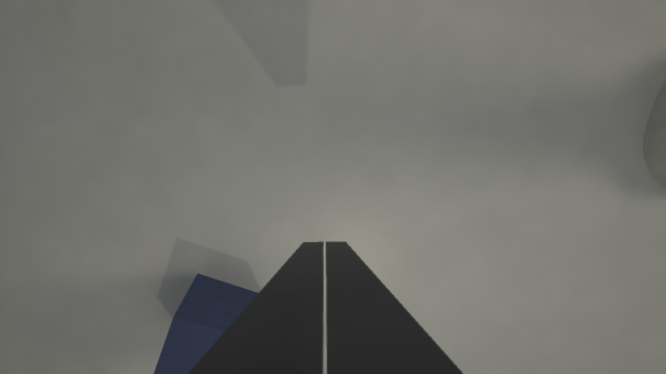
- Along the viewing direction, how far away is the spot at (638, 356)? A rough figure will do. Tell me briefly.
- Roughly 292 millimeters.
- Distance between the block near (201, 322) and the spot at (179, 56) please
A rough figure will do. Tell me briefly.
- Around 149 millimeters, point to point.
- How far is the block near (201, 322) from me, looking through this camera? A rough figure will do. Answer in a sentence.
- The block near (201, 322) sits about 211 millimeters away.
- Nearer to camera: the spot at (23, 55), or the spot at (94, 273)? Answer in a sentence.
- The spot at (23, 55) is closer to the camera.
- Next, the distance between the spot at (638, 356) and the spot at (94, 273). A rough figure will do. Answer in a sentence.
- They're about 403 millimeters apart.
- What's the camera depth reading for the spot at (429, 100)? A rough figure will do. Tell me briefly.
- 223 millimeters from the camera.
